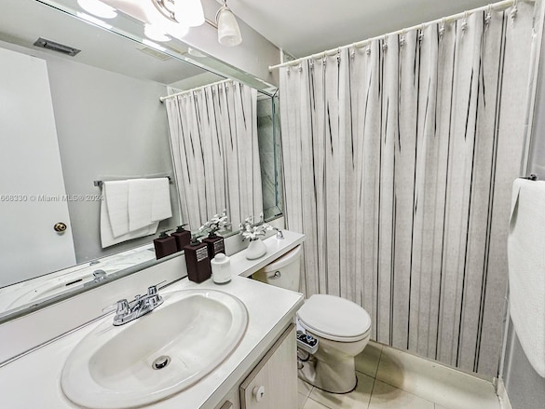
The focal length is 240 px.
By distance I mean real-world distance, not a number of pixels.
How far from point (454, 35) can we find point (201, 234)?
1.70m

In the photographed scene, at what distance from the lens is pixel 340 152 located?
1582 mm

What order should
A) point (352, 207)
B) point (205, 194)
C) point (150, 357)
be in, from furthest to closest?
point (352, 207)
point (205, 194)
point (150, 357)

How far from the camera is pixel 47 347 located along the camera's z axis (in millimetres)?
731

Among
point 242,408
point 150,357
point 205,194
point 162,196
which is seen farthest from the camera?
point 205,194

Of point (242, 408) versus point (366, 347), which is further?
point (366, 347)

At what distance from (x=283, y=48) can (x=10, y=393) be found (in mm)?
2115

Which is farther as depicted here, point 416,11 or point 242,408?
point 416,11

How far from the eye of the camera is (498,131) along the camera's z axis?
1159mm

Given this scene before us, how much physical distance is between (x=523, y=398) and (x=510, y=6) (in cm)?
183

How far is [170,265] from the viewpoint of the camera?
1064mm

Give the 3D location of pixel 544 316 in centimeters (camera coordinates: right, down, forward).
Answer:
(78, 32, 65)

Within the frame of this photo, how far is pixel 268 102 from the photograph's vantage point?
177 centimetres

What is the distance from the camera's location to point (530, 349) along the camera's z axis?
2.38ft

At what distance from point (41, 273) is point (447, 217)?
181 cm

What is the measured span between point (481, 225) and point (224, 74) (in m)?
1.66

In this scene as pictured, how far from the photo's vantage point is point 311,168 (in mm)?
1717

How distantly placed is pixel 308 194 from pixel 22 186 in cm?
144

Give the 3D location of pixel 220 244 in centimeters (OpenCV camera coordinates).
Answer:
(-25, 19, 119)

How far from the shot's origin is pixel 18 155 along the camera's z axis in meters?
0.70

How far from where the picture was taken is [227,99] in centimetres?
143

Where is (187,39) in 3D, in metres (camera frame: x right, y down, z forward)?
(-0.40, -0.79, 1.14)

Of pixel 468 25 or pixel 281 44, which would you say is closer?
pixel 468 25
